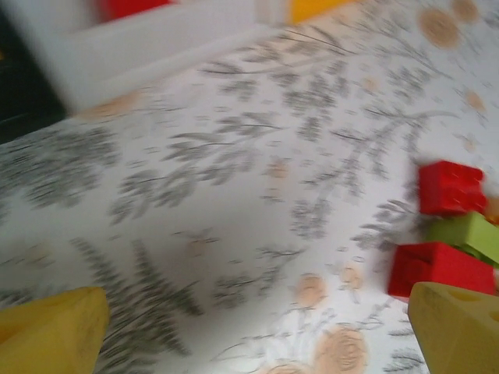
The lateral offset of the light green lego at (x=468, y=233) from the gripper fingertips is 11.7cm right.
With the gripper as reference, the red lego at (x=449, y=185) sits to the right.
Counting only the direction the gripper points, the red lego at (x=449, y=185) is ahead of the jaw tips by 9.7cm.
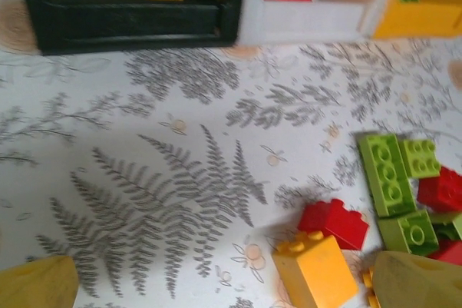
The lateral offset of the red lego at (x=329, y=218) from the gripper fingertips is 6.8cm right.
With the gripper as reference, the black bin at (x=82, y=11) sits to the left.
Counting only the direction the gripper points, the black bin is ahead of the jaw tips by 10.6cm.
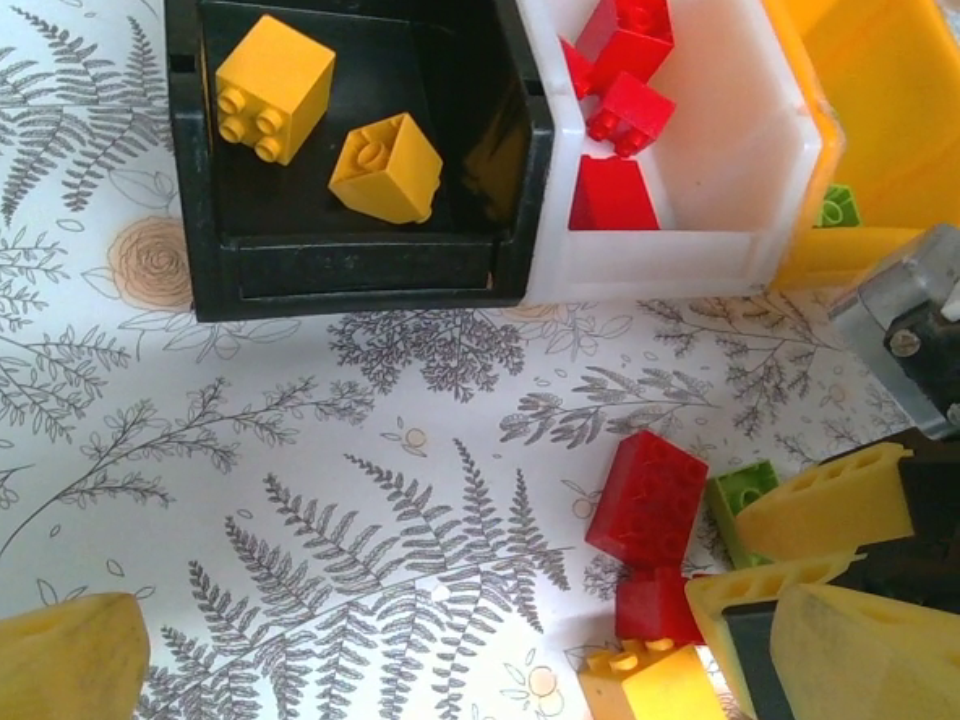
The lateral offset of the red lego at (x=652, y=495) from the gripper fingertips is 7.6cm right.
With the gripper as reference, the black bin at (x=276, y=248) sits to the left.
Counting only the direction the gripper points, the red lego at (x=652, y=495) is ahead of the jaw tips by 12.8cm.
